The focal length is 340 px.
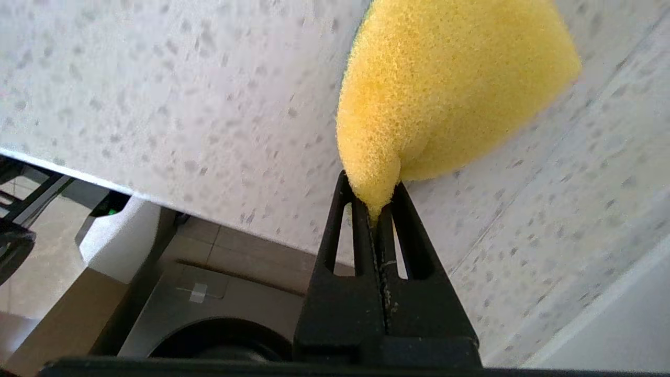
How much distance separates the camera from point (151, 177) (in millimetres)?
171

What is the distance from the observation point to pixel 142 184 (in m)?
0.172

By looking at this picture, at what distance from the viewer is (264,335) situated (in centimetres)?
85.8

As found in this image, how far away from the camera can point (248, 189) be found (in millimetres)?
179

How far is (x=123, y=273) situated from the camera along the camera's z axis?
0.854 metres

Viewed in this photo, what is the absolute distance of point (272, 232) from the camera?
182 mm
